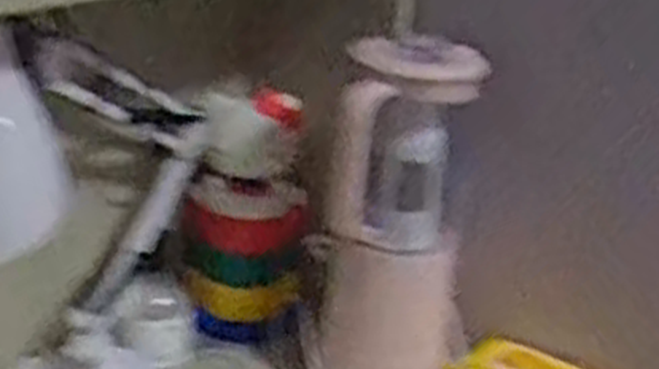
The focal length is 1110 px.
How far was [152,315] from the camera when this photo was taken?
111.1 centimetres

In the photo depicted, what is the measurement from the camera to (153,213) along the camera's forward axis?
43.88 inches

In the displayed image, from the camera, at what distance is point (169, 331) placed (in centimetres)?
112.2

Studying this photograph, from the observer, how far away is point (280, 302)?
3.838 ft

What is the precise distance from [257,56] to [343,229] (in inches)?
8.84

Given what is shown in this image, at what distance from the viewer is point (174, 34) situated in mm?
1120

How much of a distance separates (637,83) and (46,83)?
1.753 feet

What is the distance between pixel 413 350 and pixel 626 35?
0.358m

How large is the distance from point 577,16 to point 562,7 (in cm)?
2.2

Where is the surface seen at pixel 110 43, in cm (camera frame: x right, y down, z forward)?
(-22.0, -14.1, 112.3)

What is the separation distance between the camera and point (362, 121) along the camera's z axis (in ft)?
3.203

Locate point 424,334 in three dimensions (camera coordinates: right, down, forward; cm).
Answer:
(9.1, 14.5, 106.2)

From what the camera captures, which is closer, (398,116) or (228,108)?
(398,116)

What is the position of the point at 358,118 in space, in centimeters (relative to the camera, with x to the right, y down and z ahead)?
(2.6, -5.8, 97.9)

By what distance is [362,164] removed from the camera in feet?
3.244

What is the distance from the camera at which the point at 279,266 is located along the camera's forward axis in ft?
3.816

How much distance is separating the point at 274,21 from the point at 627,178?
15.35 inches

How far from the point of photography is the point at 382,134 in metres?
0.986

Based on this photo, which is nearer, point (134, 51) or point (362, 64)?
point (362, 64)

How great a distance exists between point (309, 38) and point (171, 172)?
0.640 ft
